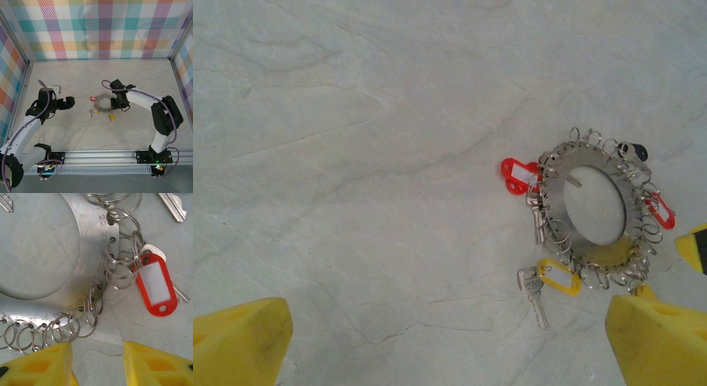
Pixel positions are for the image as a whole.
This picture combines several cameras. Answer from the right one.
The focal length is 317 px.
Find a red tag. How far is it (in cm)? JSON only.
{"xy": [516, 174], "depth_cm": 29.7}
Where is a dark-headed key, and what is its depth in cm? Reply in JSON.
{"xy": [634, 150], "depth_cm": 37.8}
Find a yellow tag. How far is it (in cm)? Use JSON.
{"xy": [557, 275], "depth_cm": 28.3}
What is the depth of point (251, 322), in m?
0.077
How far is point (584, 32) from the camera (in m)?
0.418
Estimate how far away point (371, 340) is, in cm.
21.5
